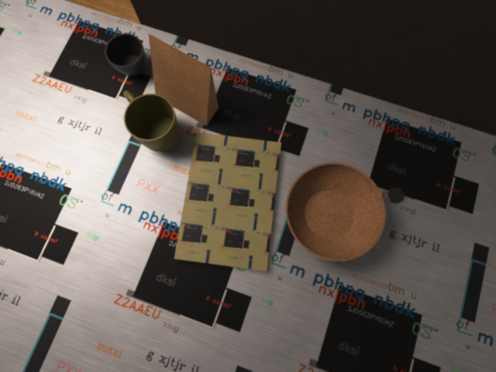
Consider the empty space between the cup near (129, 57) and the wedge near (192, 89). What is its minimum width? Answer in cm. 4 centimeters.
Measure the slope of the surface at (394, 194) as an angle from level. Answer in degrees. 0°.
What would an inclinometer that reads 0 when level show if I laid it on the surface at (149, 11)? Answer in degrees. 90°.
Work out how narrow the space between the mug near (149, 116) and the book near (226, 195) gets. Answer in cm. 3 centimeters.
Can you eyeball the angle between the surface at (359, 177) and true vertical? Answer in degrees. 30°.
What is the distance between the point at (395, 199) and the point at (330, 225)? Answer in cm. 11 centimeters.
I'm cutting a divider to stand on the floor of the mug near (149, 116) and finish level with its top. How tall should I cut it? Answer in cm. 6 centimeters.
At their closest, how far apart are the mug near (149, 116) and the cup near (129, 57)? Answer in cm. 4 centimeters.
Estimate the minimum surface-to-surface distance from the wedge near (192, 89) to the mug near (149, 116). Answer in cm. 2 centimeters.
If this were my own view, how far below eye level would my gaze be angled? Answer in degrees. 77°.
